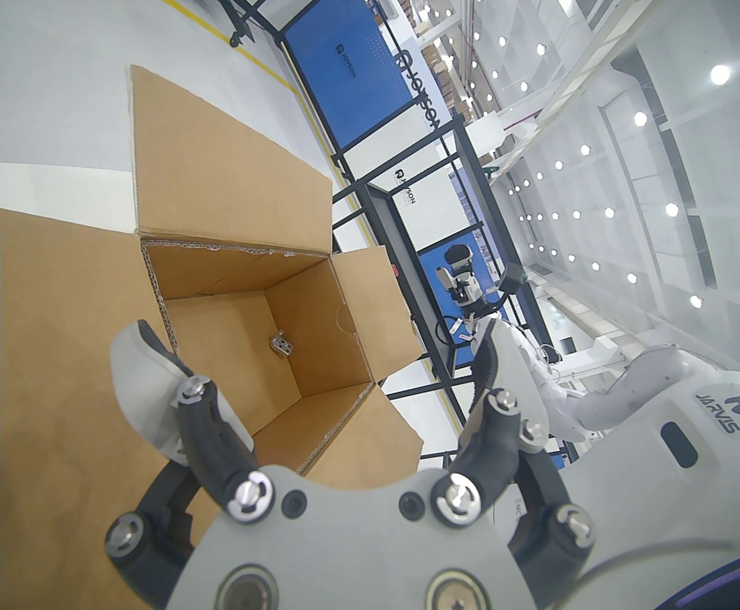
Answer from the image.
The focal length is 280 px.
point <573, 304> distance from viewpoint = 5145 mm
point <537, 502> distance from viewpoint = 69 mm
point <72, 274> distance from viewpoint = 137 mm
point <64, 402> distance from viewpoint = 116 mm
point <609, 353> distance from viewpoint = 3985 mm
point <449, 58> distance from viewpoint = 4121 mm
